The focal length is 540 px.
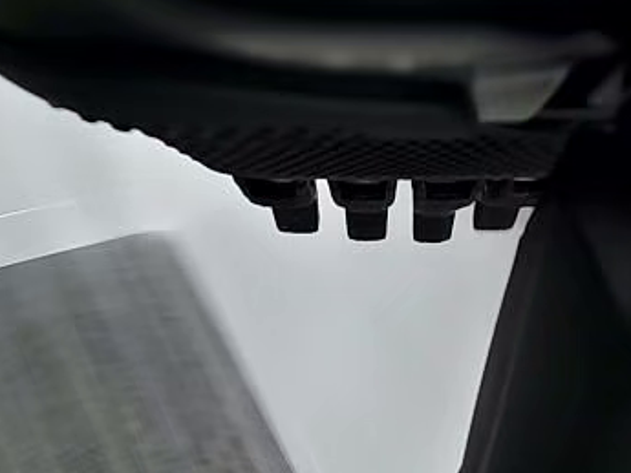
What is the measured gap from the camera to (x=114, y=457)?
1.969 feet

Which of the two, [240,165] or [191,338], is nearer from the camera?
[240,165]

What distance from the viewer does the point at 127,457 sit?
0.603 m

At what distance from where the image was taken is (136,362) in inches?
26.02

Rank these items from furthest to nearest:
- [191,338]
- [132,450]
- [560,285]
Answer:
[191,338] > [132,450] > [560,285]

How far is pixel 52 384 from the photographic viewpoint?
2.064 ft

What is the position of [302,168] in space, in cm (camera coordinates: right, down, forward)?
(-0.2, -0.9, 7.9)

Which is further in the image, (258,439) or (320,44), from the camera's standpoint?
(258,439)

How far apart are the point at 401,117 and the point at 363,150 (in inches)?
0.40

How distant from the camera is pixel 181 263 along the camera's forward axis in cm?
73.6

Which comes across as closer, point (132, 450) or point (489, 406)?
point (489, 406)

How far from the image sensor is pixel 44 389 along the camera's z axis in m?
0.624

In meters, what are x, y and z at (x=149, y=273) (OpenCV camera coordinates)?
(-0.208, 0.049, 0.725)

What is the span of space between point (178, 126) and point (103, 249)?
27.69 inches

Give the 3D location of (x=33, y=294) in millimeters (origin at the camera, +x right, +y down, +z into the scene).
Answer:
(-321, 72, 677)

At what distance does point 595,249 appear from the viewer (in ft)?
0.151

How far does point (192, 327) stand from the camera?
0.700 m

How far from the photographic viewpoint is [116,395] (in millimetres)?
636

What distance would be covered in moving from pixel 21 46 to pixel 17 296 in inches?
27.12

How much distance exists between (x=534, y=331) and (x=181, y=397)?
25.63 inches

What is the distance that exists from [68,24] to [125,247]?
71.2 cm

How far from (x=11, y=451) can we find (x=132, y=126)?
63.5cm

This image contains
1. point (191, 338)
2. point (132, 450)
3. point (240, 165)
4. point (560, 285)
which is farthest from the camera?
point (191, 338)
